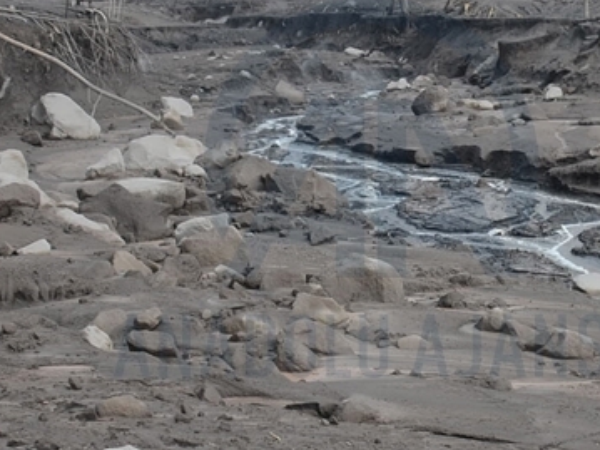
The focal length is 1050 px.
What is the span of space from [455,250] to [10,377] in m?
8.12

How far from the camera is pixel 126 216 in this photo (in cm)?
1164

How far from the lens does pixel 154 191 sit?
1239cm

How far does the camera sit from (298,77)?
1309 inches

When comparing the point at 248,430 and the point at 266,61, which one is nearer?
the point at 248,430

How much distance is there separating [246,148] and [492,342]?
14775 millimetres

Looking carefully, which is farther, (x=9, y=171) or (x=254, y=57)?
(x=254, y=57)

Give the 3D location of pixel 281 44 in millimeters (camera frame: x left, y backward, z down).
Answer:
(768, -45312, -7805)

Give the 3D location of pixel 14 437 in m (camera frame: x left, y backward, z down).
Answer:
(1.30, -4.95, 0.97)

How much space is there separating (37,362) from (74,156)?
10.3m

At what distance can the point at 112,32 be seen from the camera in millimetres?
21162

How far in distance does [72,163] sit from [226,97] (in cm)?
1266

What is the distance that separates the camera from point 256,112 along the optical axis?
89.5ft

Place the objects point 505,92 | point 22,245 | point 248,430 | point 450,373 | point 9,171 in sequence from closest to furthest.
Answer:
point 248,430 < point 450,373 < point 22,245 < point 9,171 < point 505,92

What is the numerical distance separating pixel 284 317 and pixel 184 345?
46.1 inches

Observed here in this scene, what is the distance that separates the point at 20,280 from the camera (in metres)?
8.13

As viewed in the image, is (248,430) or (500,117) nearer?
(248,430)

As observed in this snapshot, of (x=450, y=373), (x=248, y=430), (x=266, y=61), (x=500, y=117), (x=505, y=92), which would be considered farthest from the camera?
(x=266, y=61)

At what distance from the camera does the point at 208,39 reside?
44.1 metres

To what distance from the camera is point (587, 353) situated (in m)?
7.79

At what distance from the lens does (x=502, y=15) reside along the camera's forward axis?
35.2 metres

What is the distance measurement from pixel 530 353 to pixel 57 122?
39.3ft

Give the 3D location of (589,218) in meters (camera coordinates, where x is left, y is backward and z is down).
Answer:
(-4.28, -15.33, -0.10)
